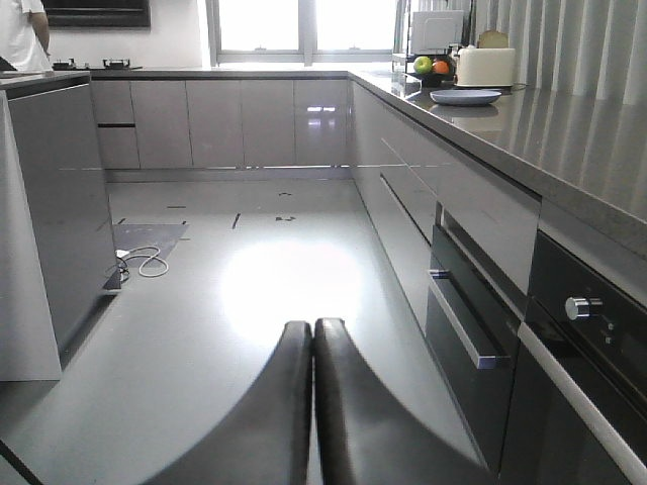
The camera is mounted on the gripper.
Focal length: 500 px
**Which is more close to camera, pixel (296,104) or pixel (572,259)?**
pixel (572,259)

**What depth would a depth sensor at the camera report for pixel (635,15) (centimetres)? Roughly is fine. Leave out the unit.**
150

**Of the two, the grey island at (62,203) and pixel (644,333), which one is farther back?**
grey island at (62,203)

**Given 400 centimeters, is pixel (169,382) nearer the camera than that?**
Yes

